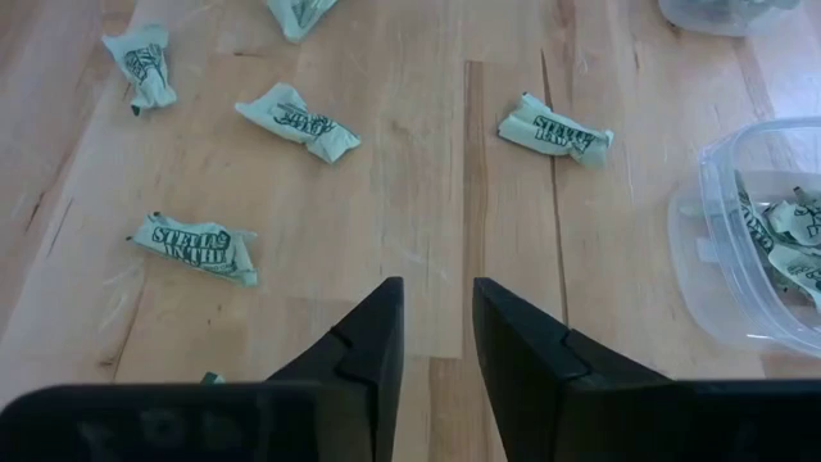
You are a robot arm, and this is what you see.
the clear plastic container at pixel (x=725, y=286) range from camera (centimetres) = 19
